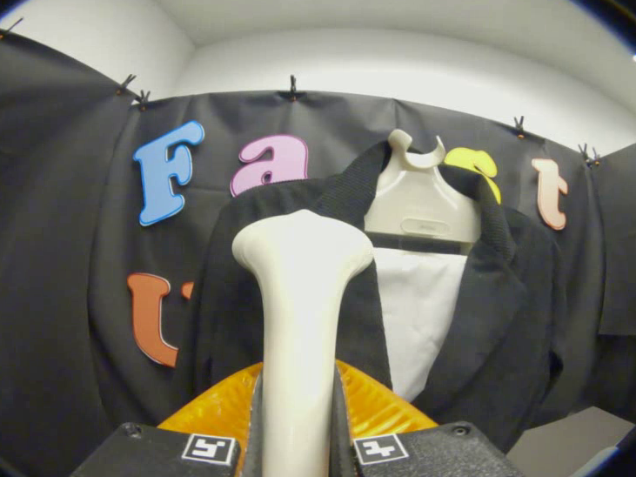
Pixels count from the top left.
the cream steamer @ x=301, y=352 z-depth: 110 millimetres.
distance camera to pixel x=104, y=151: 705 millimetres.
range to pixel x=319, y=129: 800 millimetres.
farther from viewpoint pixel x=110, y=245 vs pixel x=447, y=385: Pixel x=110, y=245.
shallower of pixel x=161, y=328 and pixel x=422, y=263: Pixel x=422, y=263.
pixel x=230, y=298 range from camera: 242 millimetres.
